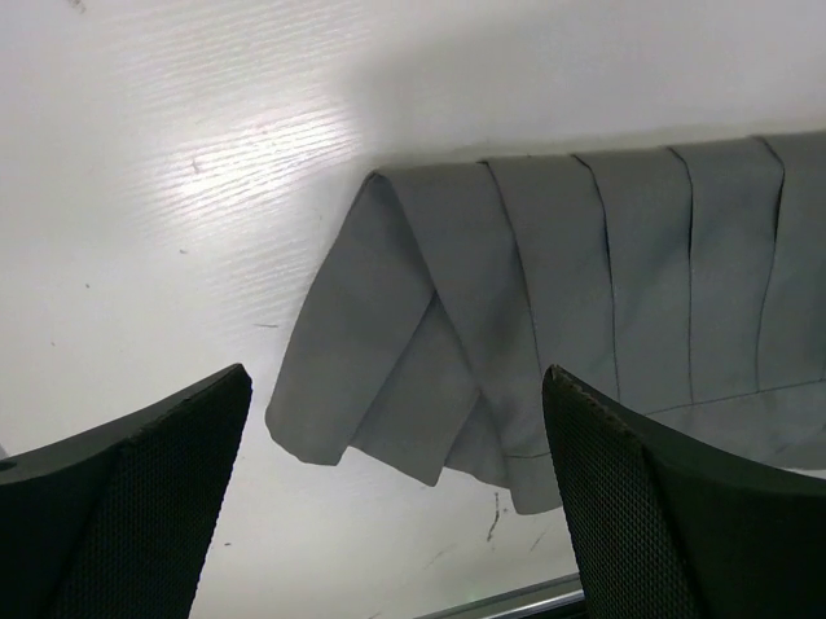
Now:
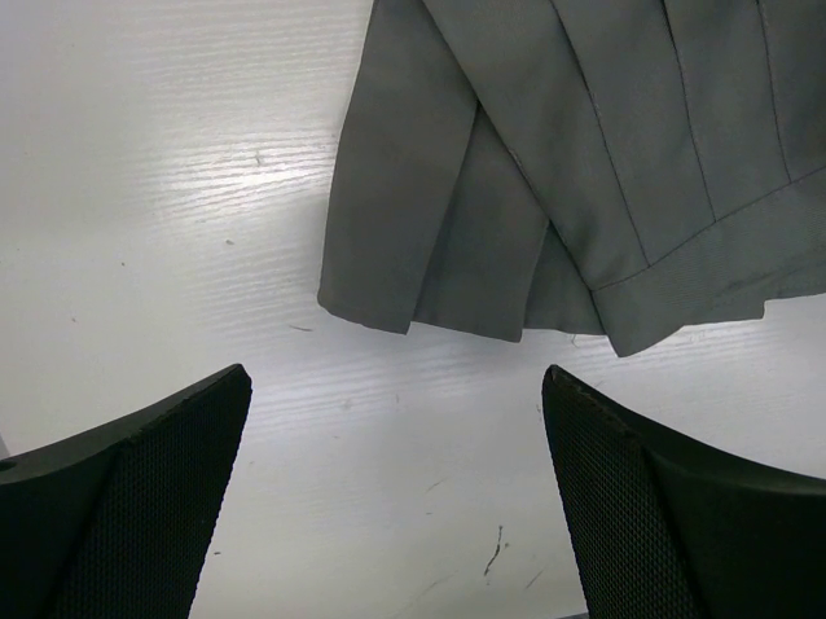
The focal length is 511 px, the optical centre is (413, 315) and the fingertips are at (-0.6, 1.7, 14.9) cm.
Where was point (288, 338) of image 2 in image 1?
[257, 336]
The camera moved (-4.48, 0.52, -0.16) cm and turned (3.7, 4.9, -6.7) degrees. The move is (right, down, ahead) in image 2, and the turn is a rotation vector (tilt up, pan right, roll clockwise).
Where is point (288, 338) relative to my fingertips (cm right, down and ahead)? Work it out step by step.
Same point in image 1: (257, 336)
Lens distortion: small
Without the rotation = (257, 336) rotated by (-3.7, -4.9, 6.7) degrees = (204, 349)
Disparity in x = 204 - 288 = -84 px
Pixels from centre = 204 - 413 = -209 px
Depth = (focal length * move right - pixels from centre * move ahead) / disparity = (511 * (-4.48) - (-209) * (-0.16)) / (-84) = (-2289.28 - 33.44) / (-84) = -2322.72 / (-84) = 27.7 cm
Right of the camera = (x - centre x) * depth / focal length = (288 - 413) * 27.7 / 511 = -6.8 cm
Down from the camera = (y - centre y) * depth / focal length = (338 - 315) * 27.7 / 511 = 1.2 cm
From the fingertips = (right, down, depth) - fingertips = (-6.8, 1.2, 27.7) - (-0.6, 1.7, 14.9) = (-6.2, -0.5, 12.8) cm
Would the fingertips close on that exact spot? no
